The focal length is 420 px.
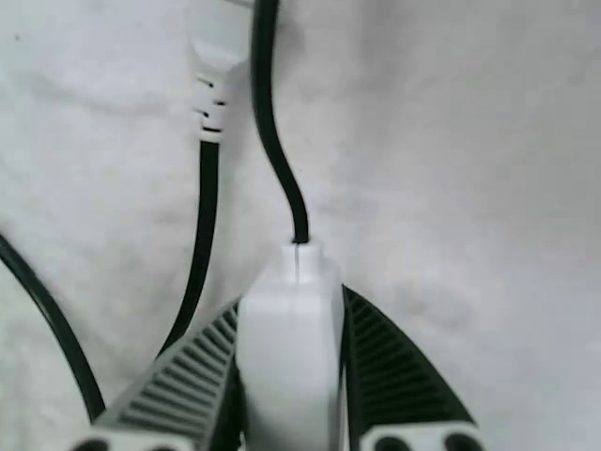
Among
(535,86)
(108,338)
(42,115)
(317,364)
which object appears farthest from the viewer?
(108,338)

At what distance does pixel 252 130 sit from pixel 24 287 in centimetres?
10.2

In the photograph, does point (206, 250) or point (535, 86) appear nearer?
point (535, 86)

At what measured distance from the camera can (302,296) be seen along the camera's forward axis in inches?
3.75

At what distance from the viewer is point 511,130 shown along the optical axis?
0.384ft

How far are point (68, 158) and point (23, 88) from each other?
24mm

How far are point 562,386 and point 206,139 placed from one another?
0.14 m

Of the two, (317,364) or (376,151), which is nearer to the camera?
(317,364)

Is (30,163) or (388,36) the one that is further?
(30,163)

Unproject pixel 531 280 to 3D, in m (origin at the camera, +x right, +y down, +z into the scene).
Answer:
(0.068, 0.016, 0.127)

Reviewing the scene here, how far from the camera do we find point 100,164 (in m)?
0.14

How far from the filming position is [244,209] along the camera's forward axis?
5.31 inches

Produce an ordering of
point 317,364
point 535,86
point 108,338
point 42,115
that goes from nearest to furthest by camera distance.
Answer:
point 317,364 → point 535,86 → point 42,115 → point 108,338

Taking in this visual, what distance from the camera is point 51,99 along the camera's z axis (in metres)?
0.13

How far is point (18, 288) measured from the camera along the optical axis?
0.16 meters

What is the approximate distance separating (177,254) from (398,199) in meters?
0.07

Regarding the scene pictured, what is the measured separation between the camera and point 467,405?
0.14 metres

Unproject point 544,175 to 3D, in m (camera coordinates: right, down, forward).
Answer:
(0.067, -0.014, 0.119)

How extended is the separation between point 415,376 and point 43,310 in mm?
133

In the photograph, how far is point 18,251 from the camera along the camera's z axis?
5.99 inches

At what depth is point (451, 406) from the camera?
0.08m

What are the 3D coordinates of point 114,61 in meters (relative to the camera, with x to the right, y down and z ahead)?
(-0.056, -0.048, 0.126)

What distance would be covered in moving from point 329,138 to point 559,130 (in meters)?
0.06
